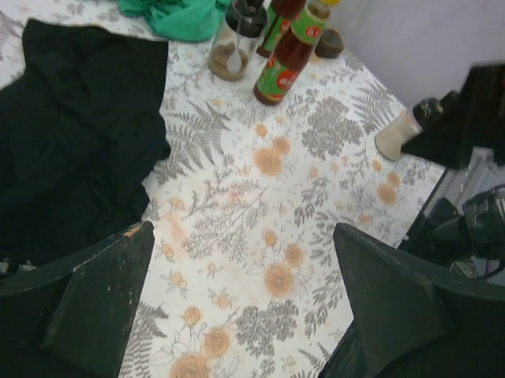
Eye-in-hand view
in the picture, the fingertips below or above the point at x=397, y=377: above
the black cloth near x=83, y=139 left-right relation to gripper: left
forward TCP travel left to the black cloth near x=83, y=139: 15.4 centimeters
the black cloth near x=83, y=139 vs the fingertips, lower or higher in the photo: higher
